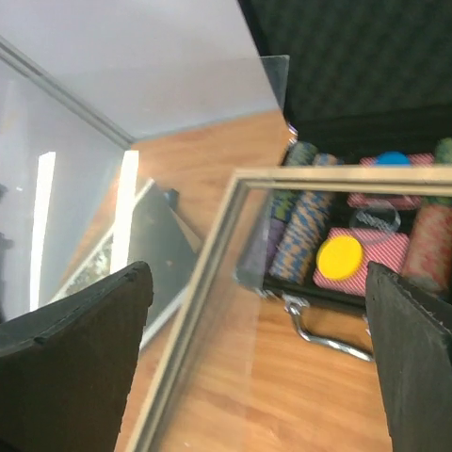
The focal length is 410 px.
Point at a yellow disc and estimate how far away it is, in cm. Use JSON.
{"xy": [342, 249], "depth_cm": 41.5}
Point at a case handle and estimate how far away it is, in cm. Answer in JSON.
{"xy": [295, 303], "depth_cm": 40.8}
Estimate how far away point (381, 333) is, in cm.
12.0
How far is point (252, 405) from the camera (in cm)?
42.1
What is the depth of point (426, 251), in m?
0.339
